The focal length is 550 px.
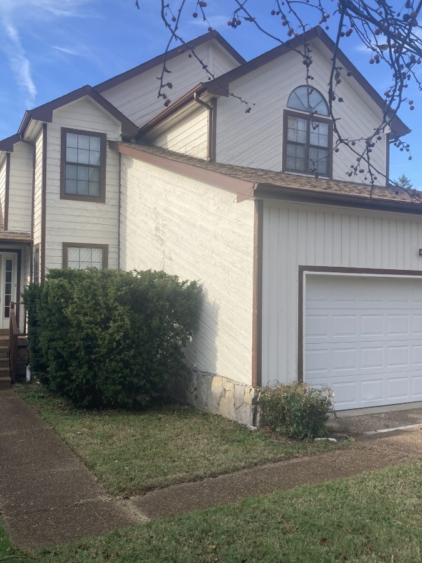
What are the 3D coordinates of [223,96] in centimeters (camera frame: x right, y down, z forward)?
(27, -386, 1152)

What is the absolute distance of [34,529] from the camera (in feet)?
15.1

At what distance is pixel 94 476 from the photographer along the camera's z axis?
6032 mm

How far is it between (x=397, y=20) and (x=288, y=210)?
4900 mm

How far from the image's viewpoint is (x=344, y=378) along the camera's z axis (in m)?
9.17

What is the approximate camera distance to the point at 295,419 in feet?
24.7

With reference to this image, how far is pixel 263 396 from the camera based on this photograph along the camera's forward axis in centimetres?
785

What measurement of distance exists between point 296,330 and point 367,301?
1.70 meters

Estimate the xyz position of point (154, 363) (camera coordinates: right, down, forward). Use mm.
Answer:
(-949, 1386, 9327)

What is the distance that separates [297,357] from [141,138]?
810 cm

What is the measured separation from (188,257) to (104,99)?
5.24 meters

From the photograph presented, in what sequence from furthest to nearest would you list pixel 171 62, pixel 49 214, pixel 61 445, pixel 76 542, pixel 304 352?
1. pixel 171 62
2. pixel 49 214
3. pixel 304 352
4. pixel 61 445
5. pixel 76 542

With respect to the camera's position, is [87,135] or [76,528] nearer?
[76,528]

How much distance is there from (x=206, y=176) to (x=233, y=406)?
3.79 meters

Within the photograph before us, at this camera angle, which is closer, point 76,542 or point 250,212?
point 76,542

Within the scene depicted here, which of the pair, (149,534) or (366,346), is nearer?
(149,534)

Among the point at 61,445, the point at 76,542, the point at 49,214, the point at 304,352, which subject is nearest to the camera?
the point at 76,542

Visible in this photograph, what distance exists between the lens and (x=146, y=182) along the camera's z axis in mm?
11937

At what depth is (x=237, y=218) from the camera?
870 centimetres

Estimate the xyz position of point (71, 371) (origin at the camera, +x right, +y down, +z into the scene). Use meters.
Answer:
(-2.35, 1.52, 9.25)

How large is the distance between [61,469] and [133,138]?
31.3 feet

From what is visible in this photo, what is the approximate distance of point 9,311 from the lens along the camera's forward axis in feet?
47.4

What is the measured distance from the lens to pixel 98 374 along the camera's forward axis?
30.0ft
